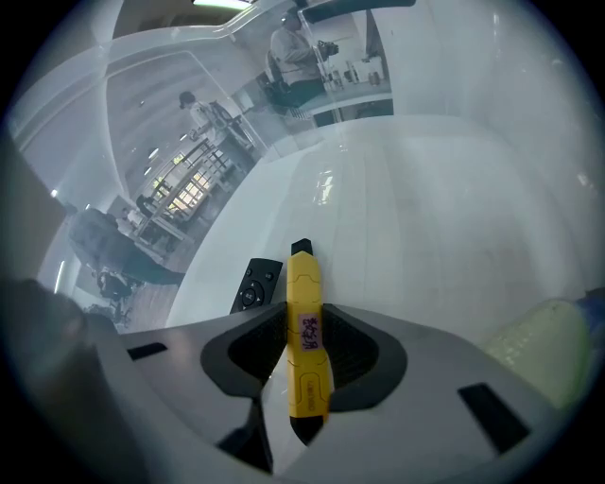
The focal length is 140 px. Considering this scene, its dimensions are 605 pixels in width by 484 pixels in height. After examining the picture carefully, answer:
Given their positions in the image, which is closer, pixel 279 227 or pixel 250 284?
pixel 250 284

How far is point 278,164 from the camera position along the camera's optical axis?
300 mm

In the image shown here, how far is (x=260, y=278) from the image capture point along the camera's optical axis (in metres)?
0.132

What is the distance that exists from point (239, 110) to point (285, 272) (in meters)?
0.350

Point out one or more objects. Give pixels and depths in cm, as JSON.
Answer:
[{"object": "utility knife", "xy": [307, 345], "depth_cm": 9.0}]

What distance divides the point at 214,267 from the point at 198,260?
72mm

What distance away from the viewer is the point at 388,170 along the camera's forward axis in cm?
16.3

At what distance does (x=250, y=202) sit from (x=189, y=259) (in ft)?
0.572

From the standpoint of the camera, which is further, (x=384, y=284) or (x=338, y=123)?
(x=338, y=123)

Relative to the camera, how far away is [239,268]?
0.176m

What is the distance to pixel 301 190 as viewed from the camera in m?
0.210

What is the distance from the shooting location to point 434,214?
11.1cm

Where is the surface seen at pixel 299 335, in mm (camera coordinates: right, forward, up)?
(-5, 92, -70)

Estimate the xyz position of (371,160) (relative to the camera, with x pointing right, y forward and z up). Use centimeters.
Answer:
(9.8, 18.6, 11.5)

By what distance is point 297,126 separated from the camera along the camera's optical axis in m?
0.270

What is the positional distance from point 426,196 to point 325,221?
115mm

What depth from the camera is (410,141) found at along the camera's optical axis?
179 mm

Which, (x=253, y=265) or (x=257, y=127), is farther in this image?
(x=257, y=127)
